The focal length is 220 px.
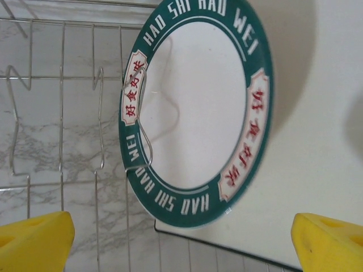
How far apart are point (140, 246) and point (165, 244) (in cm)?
2.7

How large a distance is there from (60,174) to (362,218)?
0.254 meters

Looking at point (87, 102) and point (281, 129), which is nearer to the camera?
point (281, 129)

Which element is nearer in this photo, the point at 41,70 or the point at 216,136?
the point at 216,136

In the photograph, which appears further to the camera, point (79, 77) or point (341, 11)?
point (79, 77)

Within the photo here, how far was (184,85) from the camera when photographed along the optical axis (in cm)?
18.1

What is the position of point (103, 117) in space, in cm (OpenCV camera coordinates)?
(-9.0, -2.3, 25.7)

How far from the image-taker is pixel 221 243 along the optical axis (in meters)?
0.164

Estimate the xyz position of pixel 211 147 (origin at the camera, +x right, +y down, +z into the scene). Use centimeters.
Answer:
(2.1, 0.7, 15.5)

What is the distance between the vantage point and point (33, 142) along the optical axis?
9.40 inches

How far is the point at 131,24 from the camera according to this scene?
26.3 cm

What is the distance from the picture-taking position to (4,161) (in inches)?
9.11

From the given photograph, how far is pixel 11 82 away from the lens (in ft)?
0.797

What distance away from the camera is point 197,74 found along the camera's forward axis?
17.0 centimetres

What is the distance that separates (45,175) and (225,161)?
0.653 ft

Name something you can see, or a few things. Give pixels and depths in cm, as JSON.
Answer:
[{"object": "green-rimmed plate", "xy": [196, 113], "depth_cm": 17.0}]

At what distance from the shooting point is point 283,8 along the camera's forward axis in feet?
0.438

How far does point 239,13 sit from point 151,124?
0.122 m
